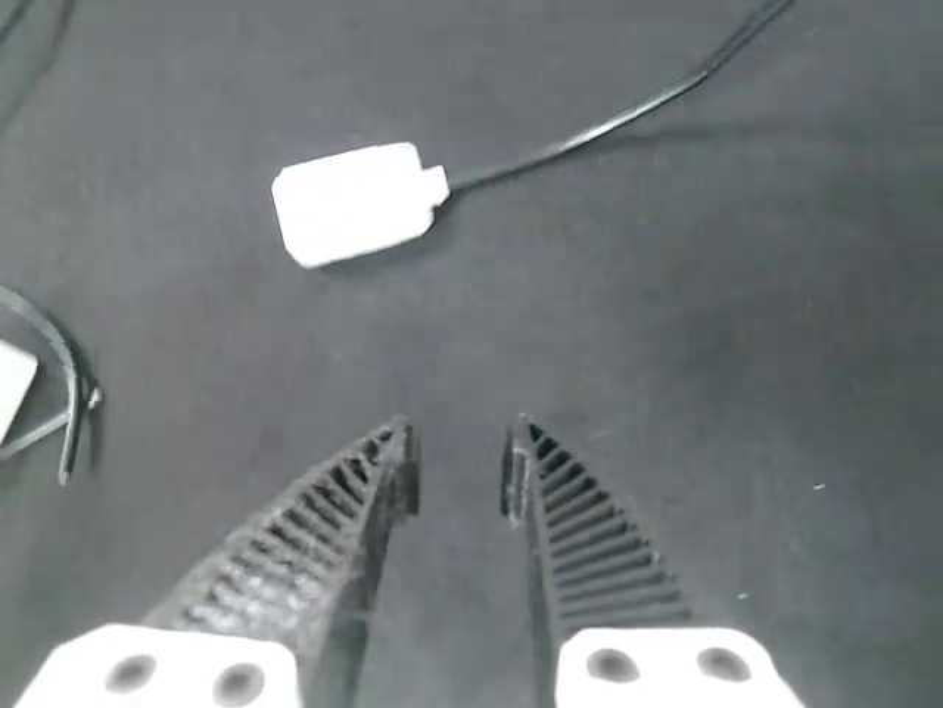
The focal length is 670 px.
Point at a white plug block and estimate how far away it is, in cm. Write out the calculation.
Position in the image: (358, 202)
Opposite edges: (280, 222), (445, 178)
Apparent size = √((445 - 280)² + (222 - 178)²) = 171 px
Physical size ≈ 5.8 cm
Distance = focal length · physical size / apparent size = 670 · 5.8 / 171 = 22.7 cm
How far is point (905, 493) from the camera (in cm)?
20.0
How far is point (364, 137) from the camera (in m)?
0.25
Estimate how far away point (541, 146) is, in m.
0.23
